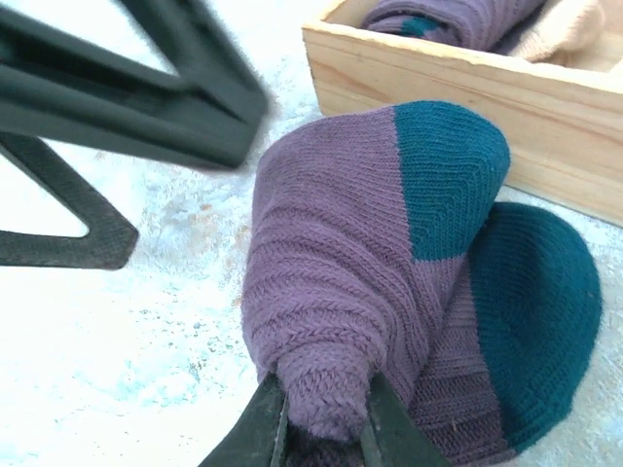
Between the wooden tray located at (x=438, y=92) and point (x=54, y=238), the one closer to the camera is point (x=54, y=238).
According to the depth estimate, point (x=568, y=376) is 9.0 cm from the camera.
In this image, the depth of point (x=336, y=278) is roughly 8.3 cm.
